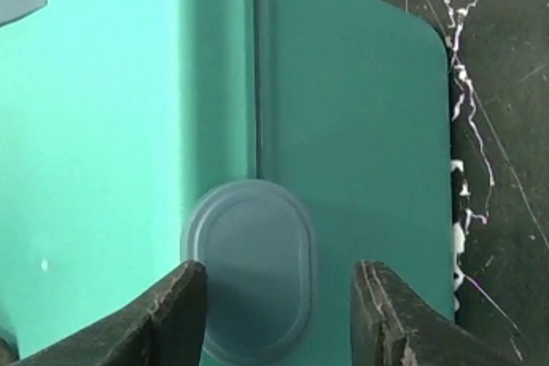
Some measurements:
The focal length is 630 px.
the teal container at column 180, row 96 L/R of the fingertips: left
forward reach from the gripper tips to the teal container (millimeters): 45
